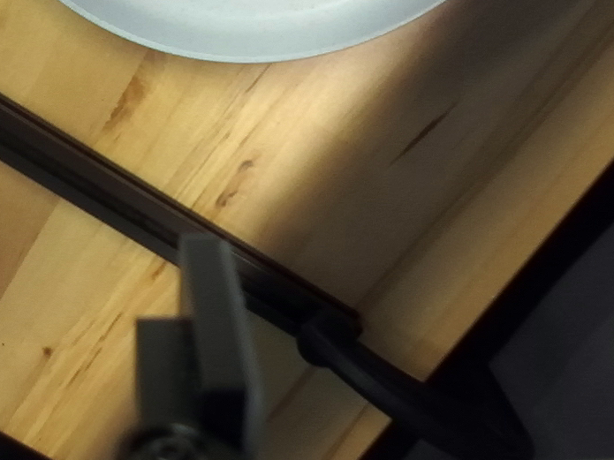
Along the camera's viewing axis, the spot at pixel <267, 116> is 40.9 cm out.
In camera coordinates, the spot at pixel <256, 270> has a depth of 42.3 cm.
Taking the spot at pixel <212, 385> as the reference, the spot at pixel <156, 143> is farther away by 30.1 cm.
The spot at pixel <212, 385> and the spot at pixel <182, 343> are 1.8 cm apart.
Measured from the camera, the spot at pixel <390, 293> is 44.1 cm away.
